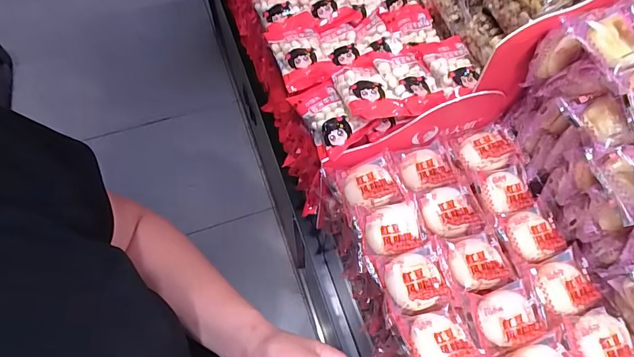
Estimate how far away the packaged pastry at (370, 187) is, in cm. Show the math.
Edge pixels: (342, 197), (395, 176)
Real span ≈ 6.9 cm
Apparent span = √((395 − 342)² + (197 − 176)²) = 57 px
Focal length ≈ 400 px
Distance = focal length × real span / apparent span = 400 × 6.9 / 57 = 48.4 cm
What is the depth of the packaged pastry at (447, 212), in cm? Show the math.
Edge pixels: (420, 212), (481, 212)
Real span ≈ 7.3 cm
Apparent span = 481 − 420 = 61 px
Distance = focal length × real span / apparent span = 400 × 7.3 / 61 = 47.9 cm
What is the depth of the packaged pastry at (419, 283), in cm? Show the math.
Edge pixels: (404, 253), (424, 310)
Real span ≈ 6.3 cm
Apparent span = √((424 − 404)² + (310 − 253)²) = 60 px
Distance = focal length × real span / apparent span = 400 × 6.3 / 60 = 42.0 cm
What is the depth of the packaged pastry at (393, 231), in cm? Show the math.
Edge pixels: (362, 240), (421, 224)
Real span ≈ 7.0 cm
Apparent span = √((421 − 362)² + (240 − 224)²) = 61 px
Distance = focal length × real span / apparent span = 400 × 7.0 / 61 = 45.9 cm
